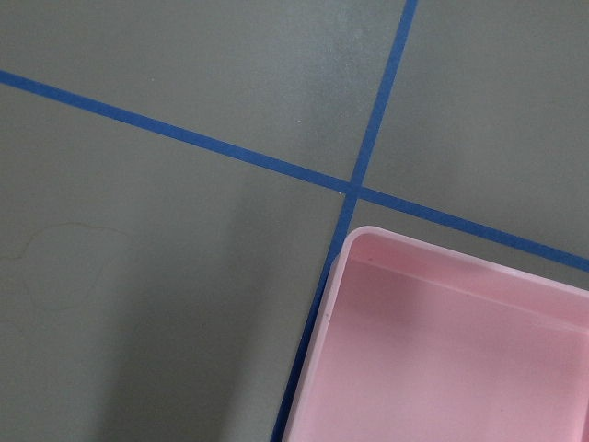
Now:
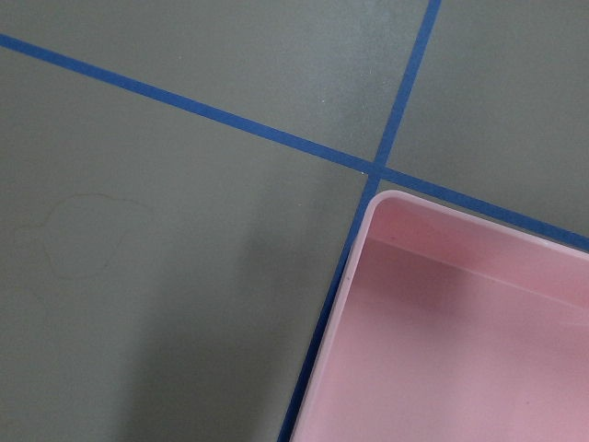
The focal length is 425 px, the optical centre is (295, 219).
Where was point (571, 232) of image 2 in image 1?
[540, 244]
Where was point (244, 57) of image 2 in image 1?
[218, 78]
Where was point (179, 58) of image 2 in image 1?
[151, 80]
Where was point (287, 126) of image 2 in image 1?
[264, 148]
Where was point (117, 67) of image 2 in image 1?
[88, 91]
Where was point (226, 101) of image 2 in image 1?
[202, 124]
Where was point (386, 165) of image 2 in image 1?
[363, 184]
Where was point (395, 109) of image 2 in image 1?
[370, 127]
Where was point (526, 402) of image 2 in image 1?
[500, 409]
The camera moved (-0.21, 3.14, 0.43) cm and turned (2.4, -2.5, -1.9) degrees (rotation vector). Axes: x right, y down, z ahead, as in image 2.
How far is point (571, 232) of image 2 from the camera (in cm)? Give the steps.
Same point in image 1: (540, 244)
Lens distortion: small
With the camera's turn undone = (540, 244) rotated by (-2.4, 2.5, 1.9) degrees = (565, 272)
Disparity in y = 272 - 232 = 40 px
Pixels from centre = 272 - 219 = 53 px
Depth = (focal length * move down - pixels from centre * move ahead) / disparity = (425 * 3.14 - 53 * 0.43) / 40 = (1334.5 - 22.79) / 40 = 1311.71 / 40 = 32.8 cm
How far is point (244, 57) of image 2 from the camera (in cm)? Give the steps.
Same point in image 1: (218, 78)
Lens distortion: small
With the camera's turn undone = (218, 78) rotated by (-2.4, 2.5, 1.9) degrees = (242, 96)
Disparity in y = 96 - 57 = 39 px
Pixels from centre = 96 - 219 = -123 px
Depth = (focal length * move down - pixels from centre * move ahead) / disparity = (425 * 3.14 - (-123) * 0.43) / 39 = (1334.5 - (-52.89)) / 39 = 1387.39 / 39 = 35.6 cm
